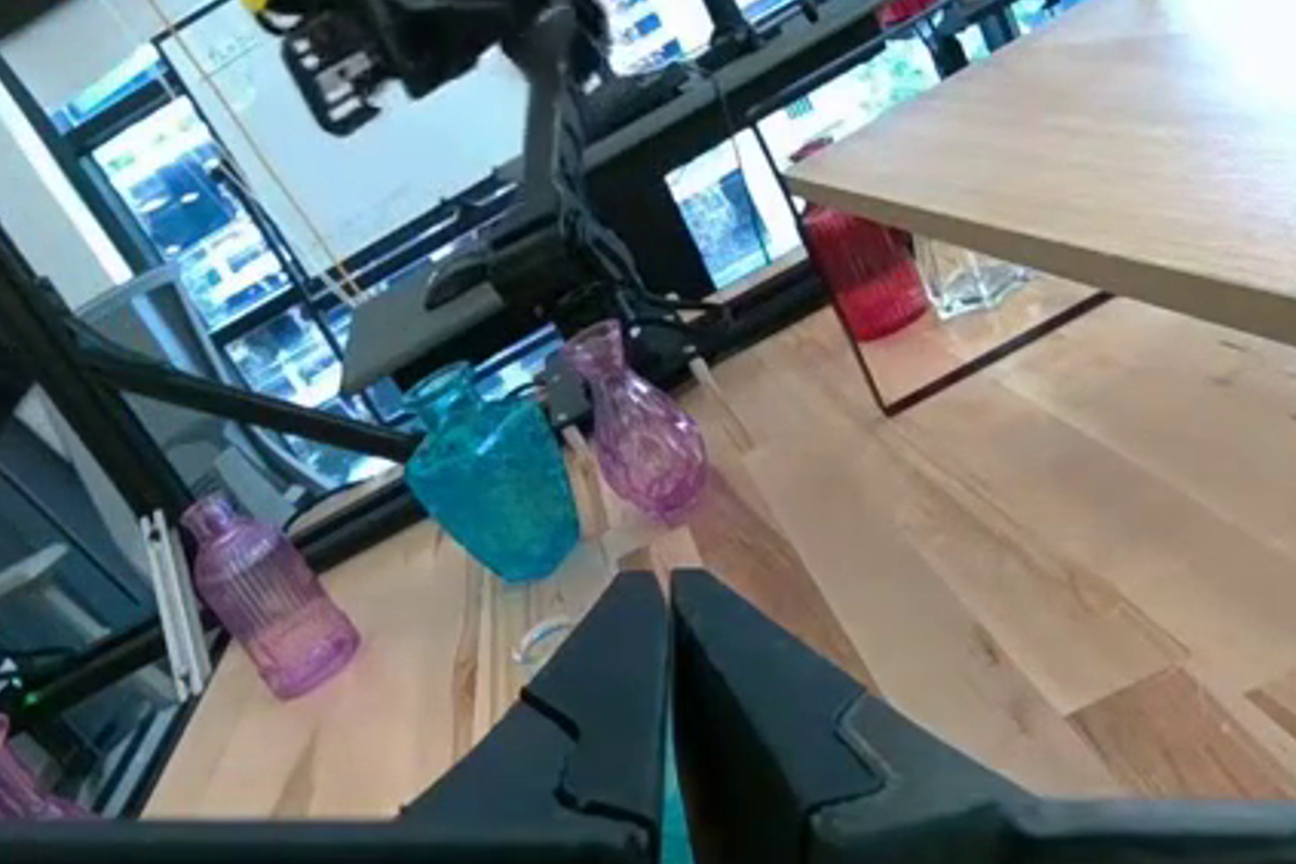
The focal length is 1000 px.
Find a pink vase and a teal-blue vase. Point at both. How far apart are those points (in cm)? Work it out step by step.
Pink vase: pixel (651, 448), depth ~ 57.0 cm
Teal-blue vase: pixel (485, 467), depth ~ 55.7 cm
Difference across the image ~ 9.4 cm
Depth difference = 57.0 - 55.7 = 1.3 cm
Total distance = sqrt(difference across the image**2 + depth difference**2) = sqrt(9.4**2 + 1.3**2) = 9.5 cm
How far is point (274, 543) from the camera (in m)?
0.614
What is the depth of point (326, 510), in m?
0.884
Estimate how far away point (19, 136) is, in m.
3.178
